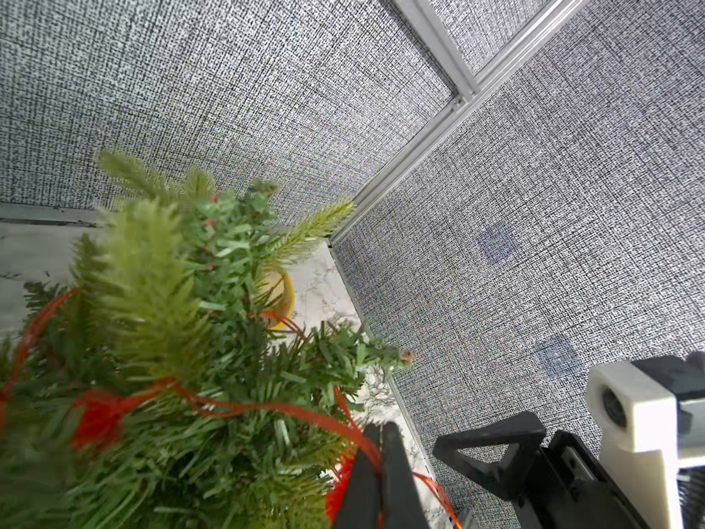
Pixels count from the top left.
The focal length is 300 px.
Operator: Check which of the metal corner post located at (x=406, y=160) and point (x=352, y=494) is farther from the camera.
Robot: the metal corner post located at (x=406, y=160)
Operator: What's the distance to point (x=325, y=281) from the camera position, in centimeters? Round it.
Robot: 70 cm
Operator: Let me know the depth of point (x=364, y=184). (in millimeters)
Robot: 738 mm
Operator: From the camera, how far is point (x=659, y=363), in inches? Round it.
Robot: 5 in
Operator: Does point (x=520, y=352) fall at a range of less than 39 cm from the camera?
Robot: no
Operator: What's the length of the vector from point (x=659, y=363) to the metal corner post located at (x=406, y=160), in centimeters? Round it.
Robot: 63 cm
